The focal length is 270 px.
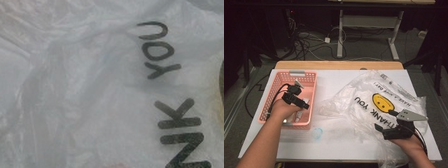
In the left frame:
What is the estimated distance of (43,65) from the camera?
0.235 meters

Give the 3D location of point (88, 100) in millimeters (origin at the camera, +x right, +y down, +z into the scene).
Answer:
(-18, 13, 205)

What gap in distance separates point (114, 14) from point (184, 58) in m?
0.094

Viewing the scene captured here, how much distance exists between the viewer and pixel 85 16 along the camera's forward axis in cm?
28.1

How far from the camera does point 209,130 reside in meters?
0.182

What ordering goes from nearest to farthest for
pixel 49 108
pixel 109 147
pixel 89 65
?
pixel 109 147
pixel 49 108
pixel 89 65

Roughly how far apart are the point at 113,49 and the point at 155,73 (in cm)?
4.8

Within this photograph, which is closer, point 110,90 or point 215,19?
point 110,90

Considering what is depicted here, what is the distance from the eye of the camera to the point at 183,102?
19.8 centimetres

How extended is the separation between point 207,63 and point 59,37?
0.136 meters

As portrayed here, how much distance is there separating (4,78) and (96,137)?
0.101 metres

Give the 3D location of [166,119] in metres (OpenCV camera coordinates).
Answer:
(0.038, 0.025, 0.191)

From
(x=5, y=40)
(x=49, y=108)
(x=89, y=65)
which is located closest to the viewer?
(x=49, y=108)

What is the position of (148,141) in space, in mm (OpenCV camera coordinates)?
(24, 38, 181)

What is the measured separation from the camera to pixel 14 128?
0.190m

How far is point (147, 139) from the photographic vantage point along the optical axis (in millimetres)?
181

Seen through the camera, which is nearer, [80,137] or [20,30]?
[80,137]

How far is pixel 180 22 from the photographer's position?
26.2 cm

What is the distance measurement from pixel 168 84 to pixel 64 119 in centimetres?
8.3

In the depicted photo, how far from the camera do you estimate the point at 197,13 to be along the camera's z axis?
10.36 inches

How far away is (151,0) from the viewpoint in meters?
0.288

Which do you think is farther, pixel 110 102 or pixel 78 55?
pixel 78 55

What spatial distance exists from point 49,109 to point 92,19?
0.386ft
